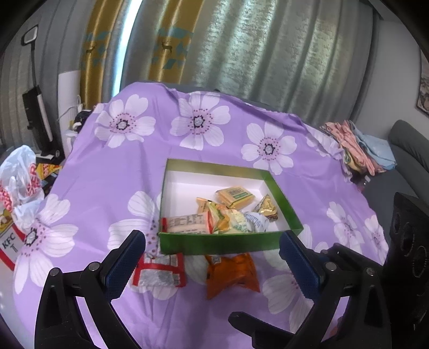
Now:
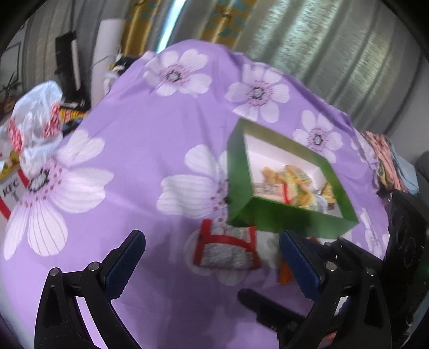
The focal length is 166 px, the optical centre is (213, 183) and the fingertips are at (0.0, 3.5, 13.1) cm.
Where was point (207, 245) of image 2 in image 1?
[141, 270]
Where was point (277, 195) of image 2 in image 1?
[201, 224]
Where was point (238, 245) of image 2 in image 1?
[164, 269]
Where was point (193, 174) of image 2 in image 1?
[133, 218]
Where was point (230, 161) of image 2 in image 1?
[162, 201]
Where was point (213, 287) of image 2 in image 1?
[147, 301]
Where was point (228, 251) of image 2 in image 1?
[155, 275]
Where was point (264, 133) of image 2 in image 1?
[193, 165]
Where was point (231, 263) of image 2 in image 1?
[159, 283]
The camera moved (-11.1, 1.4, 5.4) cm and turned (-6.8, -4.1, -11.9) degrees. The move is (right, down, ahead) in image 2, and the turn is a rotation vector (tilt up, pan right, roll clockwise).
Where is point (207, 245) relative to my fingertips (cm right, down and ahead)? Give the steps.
In image 1: (141, 270)
Lens distortion: too large to triangulate
Estimated depth ≈ 17.9 cm
Right of the camera ≈ -0.6 cm
Down from the camera ≈ 7.0 cm
From the fingertips = (right, down, depth) − fingertips = (-0.6, 7.0, 17.9) − (0.0, 3.5, 13.1) = (-0.6, 3.5, 4.8) cm
Would closing now pinch that exact spot? no
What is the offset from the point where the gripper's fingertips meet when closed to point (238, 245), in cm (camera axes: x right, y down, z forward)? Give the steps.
In image 1: (164, 269)
Lens distortion: too large to triangulate
Estimated depth ≈ 18.5 cm
Right of the camera ≈ 3.0 cm
Down from the camera ≈ 7.4 cm
From the fingertips = (right, down, depth) − fingertips = (3.0, 7.4, 18.5) − (0.0, 3.5, 13.1) = (3.0, 3.9, 5.4) cm
Would closing now pinch that exact spot? no
